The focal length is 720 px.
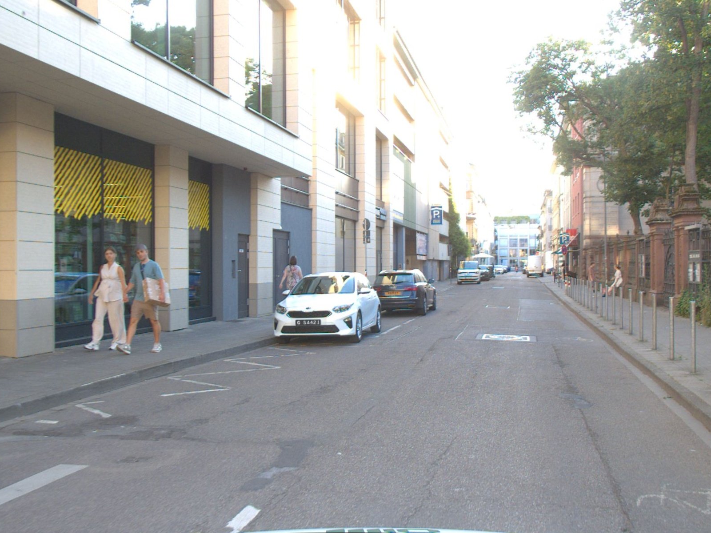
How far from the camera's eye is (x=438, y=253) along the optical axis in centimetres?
6591

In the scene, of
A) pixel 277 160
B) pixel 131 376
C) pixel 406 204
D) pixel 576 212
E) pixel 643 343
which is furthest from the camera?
pixel 576 212

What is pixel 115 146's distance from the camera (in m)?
13.8

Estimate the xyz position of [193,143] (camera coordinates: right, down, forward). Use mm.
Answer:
(-3469, -2507, 15297)

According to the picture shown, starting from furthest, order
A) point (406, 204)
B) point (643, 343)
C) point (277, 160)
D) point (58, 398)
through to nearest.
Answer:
1. point (406, 204)
2. point (277, 160)
3. point (643, 343)
4. point (58, 398)

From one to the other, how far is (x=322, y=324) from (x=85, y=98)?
6.11 metres

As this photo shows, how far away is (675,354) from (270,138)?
10265mm

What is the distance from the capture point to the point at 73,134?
12642 mm

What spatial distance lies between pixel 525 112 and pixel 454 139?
4346 cm

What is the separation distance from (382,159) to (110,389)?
107 ft

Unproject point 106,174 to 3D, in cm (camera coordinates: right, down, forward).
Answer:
(-472, -166, 1353)

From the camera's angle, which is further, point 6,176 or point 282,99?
point 282,99

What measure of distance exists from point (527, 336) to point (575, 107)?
20273 mm

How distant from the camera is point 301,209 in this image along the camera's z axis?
24.8m

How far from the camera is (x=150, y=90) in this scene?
11794 millimetres

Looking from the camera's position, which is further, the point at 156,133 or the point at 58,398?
the point at 156,133

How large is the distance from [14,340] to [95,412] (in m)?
3.79

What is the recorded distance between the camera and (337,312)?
1441 centimetres

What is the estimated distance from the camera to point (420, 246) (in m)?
55.2

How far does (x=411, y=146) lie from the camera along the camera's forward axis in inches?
2012

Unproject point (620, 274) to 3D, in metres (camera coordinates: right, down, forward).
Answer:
(12.35, 0.34, 33.70)

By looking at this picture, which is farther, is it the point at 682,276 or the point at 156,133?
the point at 682,276

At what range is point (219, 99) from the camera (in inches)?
571
